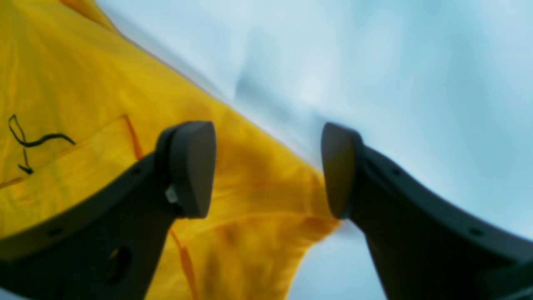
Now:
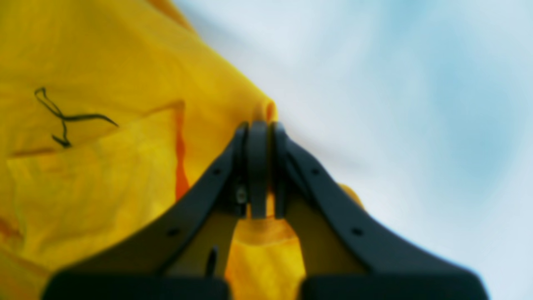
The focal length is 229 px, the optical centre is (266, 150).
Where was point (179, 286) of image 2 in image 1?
on the gripper
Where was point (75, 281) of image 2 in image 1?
on the gripper
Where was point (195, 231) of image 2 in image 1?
on the gripper
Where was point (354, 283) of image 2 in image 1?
on the gripper
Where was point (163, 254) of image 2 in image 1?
on the gripper
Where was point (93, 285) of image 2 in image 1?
on the gripper
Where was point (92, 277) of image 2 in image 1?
on the gripper
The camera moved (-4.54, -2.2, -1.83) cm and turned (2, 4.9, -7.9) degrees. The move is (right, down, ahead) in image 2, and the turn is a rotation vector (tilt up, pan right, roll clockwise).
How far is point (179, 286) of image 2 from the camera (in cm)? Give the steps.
Same point in image 1: it moves with the camera, so can't triangulate
Depth by eye ~ 3.9 cm
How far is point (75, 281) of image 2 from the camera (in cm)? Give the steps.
Same point in image 1: it moves with the camera, so can't triangulate
Depth by eye ~ 4.0 cm
